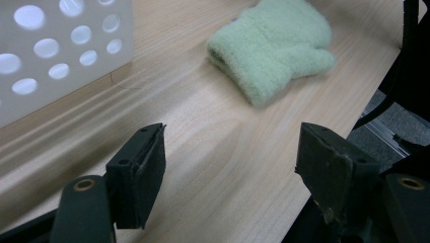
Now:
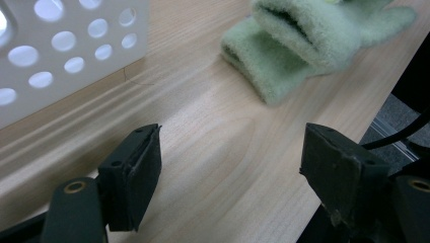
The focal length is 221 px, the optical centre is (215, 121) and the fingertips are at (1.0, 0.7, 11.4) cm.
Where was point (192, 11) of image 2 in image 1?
[179, 15]
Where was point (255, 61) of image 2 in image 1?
[239, 64]
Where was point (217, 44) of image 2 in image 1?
[203, 47]
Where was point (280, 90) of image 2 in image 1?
[265, 92]
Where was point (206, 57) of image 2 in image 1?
[193, 60]
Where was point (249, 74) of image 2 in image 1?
[235, 77]
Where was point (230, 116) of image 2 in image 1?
[217, 119]
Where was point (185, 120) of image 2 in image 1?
[171, 124]
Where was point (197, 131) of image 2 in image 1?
[184, 133]
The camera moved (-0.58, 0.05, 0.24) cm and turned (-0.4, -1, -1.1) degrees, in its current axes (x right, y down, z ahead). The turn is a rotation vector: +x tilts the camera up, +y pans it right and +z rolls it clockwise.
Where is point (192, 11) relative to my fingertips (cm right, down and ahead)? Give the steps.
Match in image 1: (179, 15)
Lens distortion: small
Without the rotation = (179, 15) rotated by (0.4, 1, 1.1) degrees = (185, 13)
Disparity in x = 185 - 192 = -7 px, too small to triangulate
Depth by eye ≈ 17.4 cm
Right of the camera = (x - centre x) * depth / focal length = (192 - 215) * 17.4 / 221 = -1.8 cm
Down from the camera = (y - centre y) * depth / focal length = (11 - 121) * 17.4 / 221 = -8.7 cm
From the fingertips = (right, down, depth) - fingertips = (-1.8, -8.7, 17.4) - (1.0, 0.7, 11.4) = (-2.8, -9.4, 6.0) cm
Between the fingers? no
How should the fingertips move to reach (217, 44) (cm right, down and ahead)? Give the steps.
Match in image 1: (203, 47)
Lens distortion: small
Without the rotation = (203, 47) rotated by (0.4, 1, 1.1) degrees = (208, 45)
Disparity in x = 208 - 217 = -9 px, too small to triangulate
Depth by eye ≈ 16.4 cm
Right of the camera = (x - centre x) * depth / focal length = (217 - 215) * 16.4 / 221 = 0.1 cm
Down from the camera = (y - centre y) * depth / focal length = (44 - 121) * 16.4 / 221 = -5.7 cm
From the fingertips = (right, down, depth) - fingertips = (0.1, -5.7, 16.4) - (1.0, 0.7, 11.4) = (-0.9, -6.4, 5.0) cm
Between the fingers? no
